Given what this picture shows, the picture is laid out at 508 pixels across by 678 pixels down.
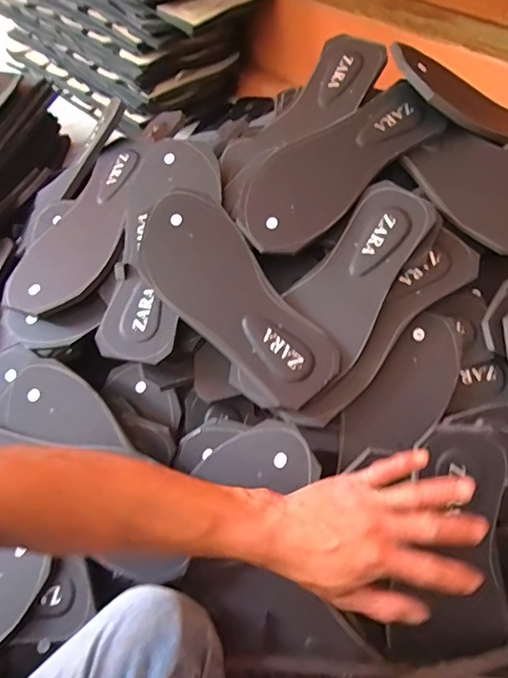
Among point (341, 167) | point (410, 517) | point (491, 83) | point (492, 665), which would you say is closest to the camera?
point (410, 517)

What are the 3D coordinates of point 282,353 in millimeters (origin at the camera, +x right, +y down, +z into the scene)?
(26, 14, 448)

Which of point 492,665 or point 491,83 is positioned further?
point 491,83

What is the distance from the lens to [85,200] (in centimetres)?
54.2

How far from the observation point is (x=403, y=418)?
47.7 centimetres

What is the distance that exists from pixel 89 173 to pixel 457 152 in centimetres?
41.3

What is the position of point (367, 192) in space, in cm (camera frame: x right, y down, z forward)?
(11.6, -15.1, 48.8)

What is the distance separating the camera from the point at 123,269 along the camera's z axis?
0.486m

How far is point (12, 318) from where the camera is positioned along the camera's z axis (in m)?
0.498

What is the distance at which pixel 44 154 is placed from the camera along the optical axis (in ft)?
2.857

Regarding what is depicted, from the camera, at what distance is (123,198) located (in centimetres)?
52.8

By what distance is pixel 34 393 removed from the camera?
1.568 ft

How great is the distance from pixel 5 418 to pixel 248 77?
819 mm

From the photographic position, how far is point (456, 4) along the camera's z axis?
695mm

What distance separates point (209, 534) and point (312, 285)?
255mm

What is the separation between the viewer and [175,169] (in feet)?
1.713

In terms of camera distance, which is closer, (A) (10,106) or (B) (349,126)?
(B) (349,126)

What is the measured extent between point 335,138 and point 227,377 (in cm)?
27.6

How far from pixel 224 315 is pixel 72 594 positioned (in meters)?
0.293

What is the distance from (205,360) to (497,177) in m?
0.356

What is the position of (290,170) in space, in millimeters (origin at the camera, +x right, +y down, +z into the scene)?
(37, -172, 487)

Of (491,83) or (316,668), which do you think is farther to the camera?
(491,83)

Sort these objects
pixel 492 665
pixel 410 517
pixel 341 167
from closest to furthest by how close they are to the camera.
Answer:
pixel 410 517
pixel 492 665
pixel 341 167
